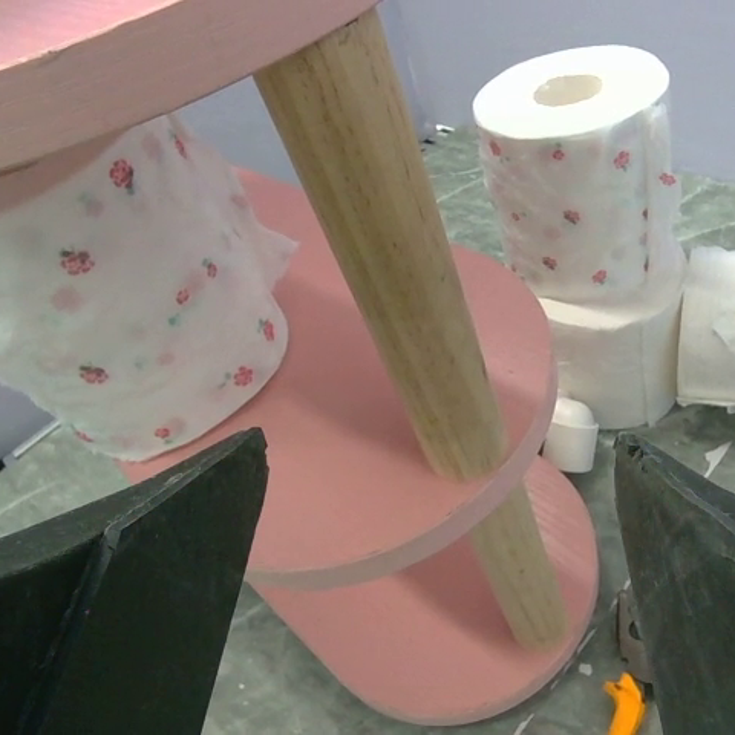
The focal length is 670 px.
Does the base white roll @ 619,360 come after or before the image centre in a left-to-right scan?
after
Hauling the shelved speckled roll @ 91,307 over to the shelf post @ 412,291, which side of the shelved speckled roll @ 91,307 is the trailing side, left or right?
left
With only the camera's flash as light, would the shelf post @ 412,291 receive more flash light than the base white roll @ 619,360?
yes
If this photo is mirrored horizontally, which side of the base white roll @ 619,360 will the shelf post @ 412,291 be on, left or right?
right
Was the camera aimed too far left to have the shelved speckled roll @ 91,307 centred?
no
